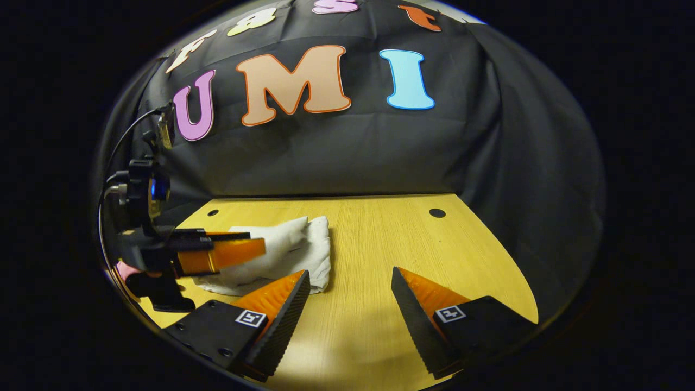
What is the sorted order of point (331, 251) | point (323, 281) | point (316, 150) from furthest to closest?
point (316, 150), point (331, 251), point (323, 281)

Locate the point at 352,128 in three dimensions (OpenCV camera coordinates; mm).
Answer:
(13, -261, 520)

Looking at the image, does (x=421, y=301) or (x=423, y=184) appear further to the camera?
(x=423, y=184)

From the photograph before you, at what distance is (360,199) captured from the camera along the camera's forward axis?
26.54 inches

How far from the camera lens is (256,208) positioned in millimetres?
644

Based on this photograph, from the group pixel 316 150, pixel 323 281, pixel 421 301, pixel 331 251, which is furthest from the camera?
pixel 316 150

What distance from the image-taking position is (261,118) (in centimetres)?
49.2

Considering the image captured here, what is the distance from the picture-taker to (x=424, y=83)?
40.3 cm

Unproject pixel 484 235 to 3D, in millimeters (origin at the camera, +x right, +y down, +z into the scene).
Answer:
(426, 126, 412)

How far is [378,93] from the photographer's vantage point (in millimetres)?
446

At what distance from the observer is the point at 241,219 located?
56.6cm

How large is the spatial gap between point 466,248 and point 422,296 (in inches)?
15.98

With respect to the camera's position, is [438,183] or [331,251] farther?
[438,183]

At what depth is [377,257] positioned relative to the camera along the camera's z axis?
38.9cm

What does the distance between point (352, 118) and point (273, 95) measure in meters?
0.289

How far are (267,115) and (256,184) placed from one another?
327 mm

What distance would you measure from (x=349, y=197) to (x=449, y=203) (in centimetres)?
40.1

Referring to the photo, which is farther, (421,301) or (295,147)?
(295,147)

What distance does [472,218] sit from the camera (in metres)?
0.494

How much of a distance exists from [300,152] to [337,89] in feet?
0.909

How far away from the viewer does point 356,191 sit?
652 mm

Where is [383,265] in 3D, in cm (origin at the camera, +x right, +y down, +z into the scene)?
(7.9, 16.9, 36.5)

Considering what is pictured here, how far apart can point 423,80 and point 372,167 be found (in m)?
0.405
